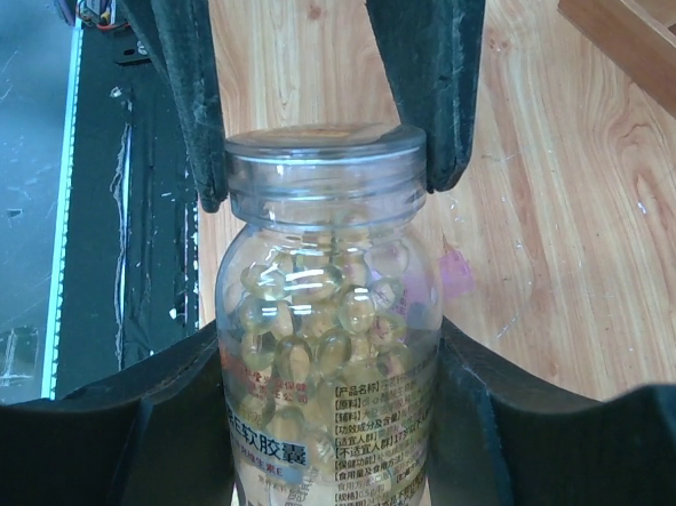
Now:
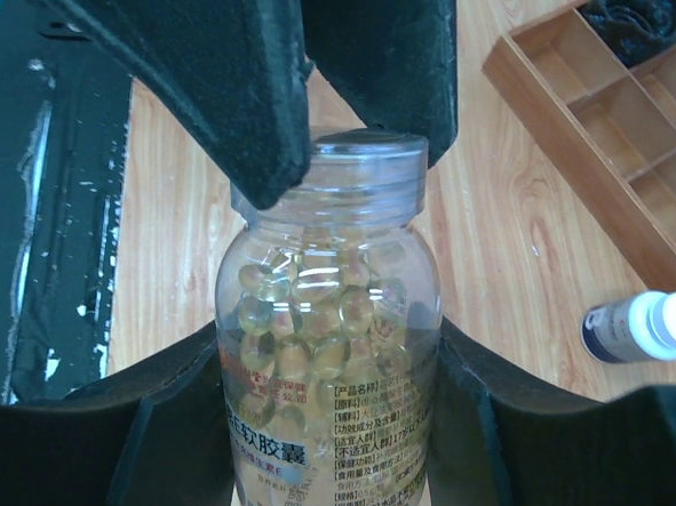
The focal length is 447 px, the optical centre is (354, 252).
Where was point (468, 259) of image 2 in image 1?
[558, 226]
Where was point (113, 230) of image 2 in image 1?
[193, 235]
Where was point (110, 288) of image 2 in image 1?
[195, 291]
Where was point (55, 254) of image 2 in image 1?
[146, 263]
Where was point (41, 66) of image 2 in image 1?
[120, 93]
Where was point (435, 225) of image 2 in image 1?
[515, 193]
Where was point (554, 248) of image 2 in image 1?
[666, 202]
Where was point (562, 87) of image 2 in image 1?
[661, 8]
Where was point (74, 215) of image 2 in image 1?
[159, 225]
